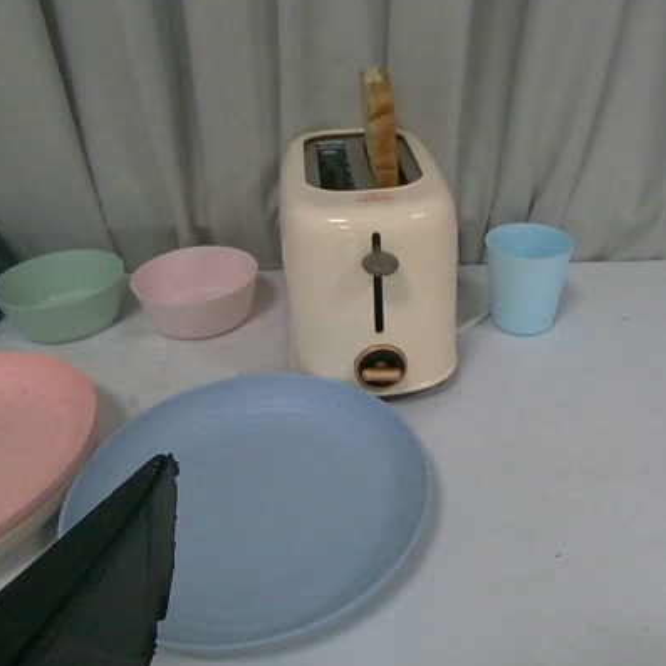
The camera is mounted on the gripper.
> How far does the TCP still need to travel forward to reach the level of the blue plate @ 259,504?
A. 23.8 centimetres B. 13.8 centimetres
A.
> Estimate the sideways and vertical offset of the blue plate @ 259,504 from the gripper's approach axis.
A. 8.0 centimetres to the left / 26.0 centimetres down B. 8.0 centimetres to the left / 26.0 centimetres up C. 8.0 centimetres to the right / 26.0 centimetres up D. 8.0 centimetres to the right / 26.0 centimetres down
A.
